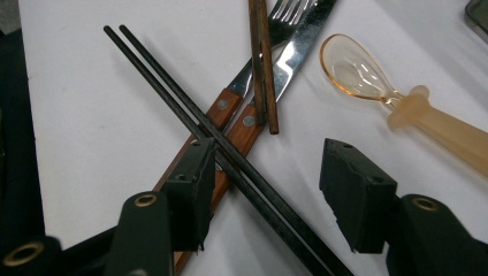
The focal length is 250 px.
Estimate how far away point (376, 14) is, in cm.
15.7
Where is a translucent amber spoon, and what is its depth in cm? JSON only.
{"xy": [357, 71], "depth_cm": 13.7}
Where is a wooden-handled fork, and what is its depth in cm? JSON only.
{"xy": [282, 12], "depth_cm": 16.4}
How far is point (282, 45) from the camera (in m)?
0.153
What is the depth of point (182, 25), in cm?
17.4
